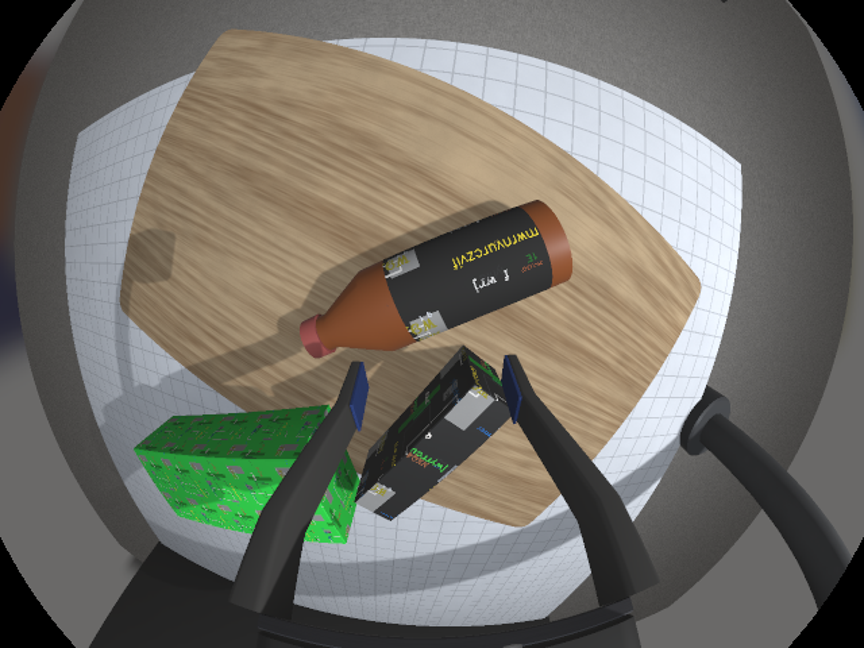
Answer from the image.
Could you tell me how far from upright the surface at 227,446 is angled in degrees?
~0°

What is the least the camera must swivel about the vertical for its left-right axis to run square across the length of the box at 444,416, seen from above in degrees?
~38°

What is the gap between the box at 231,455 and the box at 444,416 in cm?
~2.3cm

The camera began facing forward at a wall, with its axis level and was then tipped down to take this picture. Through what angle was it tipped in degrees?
~75°

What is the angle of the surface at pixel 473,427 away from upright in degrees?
~90°

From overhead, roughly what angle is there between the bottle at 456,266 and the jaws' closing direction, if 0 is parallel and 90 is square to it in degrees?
~20°

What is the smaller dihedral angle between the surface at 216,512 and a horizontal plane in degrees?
~0°

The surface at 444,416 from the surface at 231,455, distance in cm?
~17.4cm

